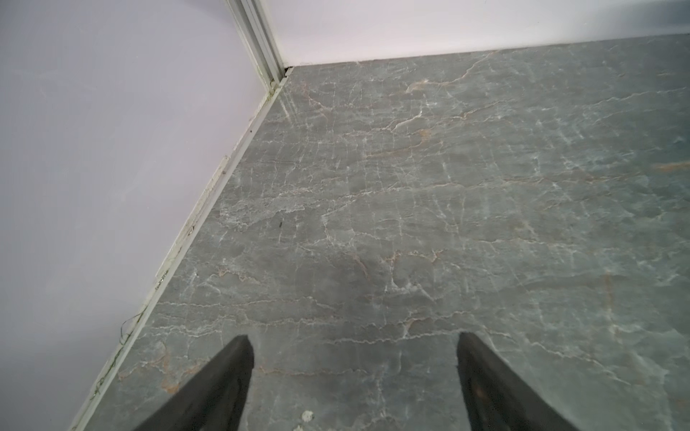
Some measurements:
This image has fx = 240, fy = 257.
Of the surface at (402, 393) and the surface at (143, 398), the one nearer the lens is the surface at (402, 393).
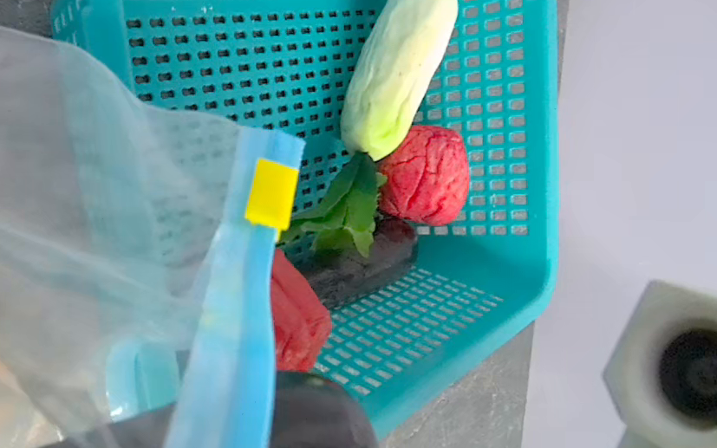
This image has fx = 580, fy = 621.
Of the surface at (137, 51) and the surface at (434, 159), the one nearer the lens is the surface at (137, 51).
